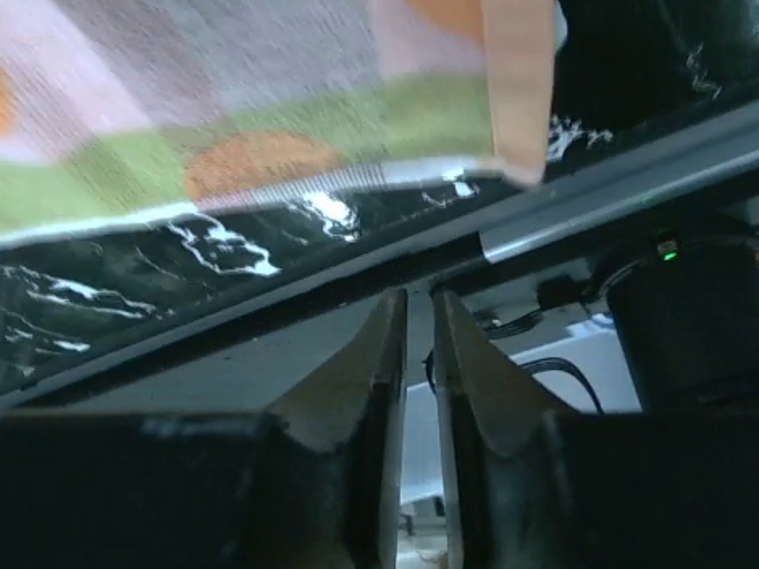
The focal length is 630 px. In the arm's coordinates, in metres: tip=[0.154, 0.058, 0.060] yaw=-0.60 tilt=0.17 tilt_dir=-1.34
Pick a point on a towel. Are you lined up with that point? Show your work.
Towel: pixel (167, 21)
Spot straight below the gripper: (392, 121)
Gap right in the image ≈ -0.049 m
Gap up in the image ≈ 0.043 m
Image right, in the arm's axes = (cos(yaw), sin(yaw)) = (cos(-0.60), sin(-0.60)) = (0.825, -0.565)
Image up, in the arm's axes = (-sin(yaw), cos(yaw)) = (0.565, 0.825)
Move = gap right * image right + gap up * image up = -0.049 * (0.825, -0.565) + 0.043 * (0.565, 0.825) = (-0.016, 0.063) m
Target = tip + move = (0.154, 0.058) + (-0.016, 0.063) = (0.138, 0.121) m
Length of the move = sqrt((-0.016)^2 + 0.063^2) = 0.065 m
Lined up (within 0.02 m)? 0.065 >= 0.02, so no
